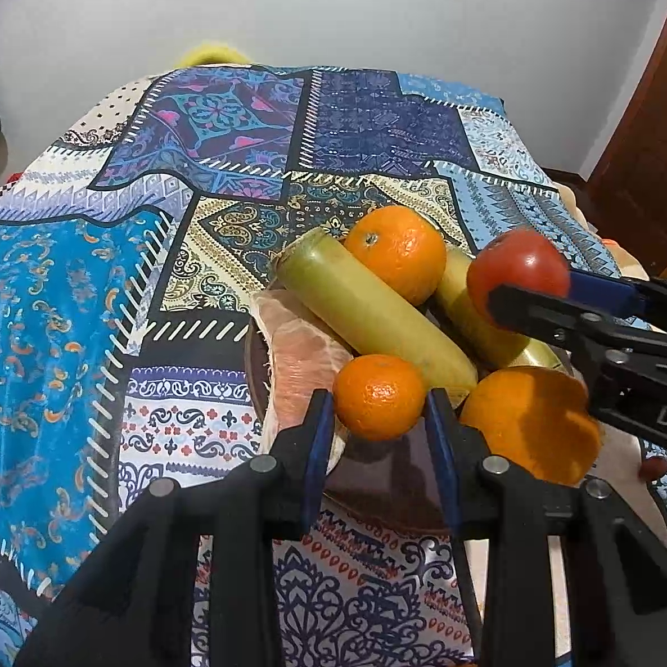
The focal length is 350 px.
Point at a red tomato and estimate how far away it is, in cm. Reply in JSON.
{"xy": [519, 265], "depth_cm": 13.9}
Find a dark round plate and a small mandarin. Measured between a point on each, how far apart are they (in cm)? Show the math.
Dark round plate: at (381, 488), depth ≈ 13.8 cm
Small mandarin: at (378, 395), depth ≈ 11.1 cm
Difference across the image ≈ 5.1 cm
Depth difference = 13.8 − 11.1 = 2.7 cm
Distance = √(difference across the image² + depth difference²) = √(5.1² + 2.7²) = 5.8 cm
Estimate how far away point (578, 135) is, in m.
1.605
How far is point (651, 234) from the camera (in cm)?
145.7
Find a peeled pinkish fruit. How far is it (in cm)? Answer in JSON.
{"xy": [300, 358], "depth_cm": 14.8}
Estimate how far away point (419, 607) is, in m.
0.114
